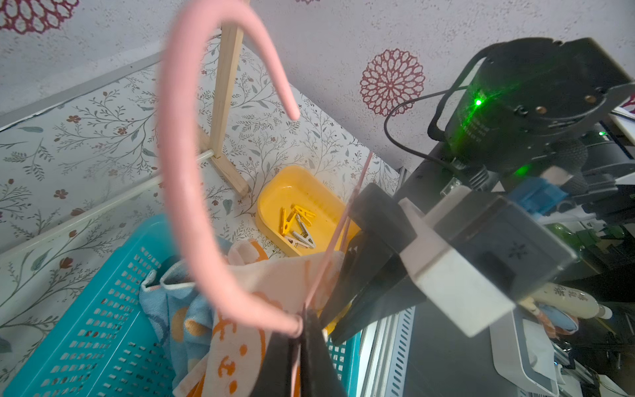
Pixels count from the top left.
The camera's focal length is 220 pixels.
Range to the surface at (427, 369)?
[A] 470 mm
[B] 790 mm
A
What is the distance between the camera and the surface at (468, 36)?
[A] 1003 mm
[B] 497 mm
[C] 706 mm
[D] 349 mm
B
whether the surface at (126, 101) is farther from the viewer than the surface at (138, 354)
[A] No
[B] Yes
B
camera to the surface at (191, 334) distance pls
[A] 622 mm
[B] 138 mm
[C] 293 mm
C
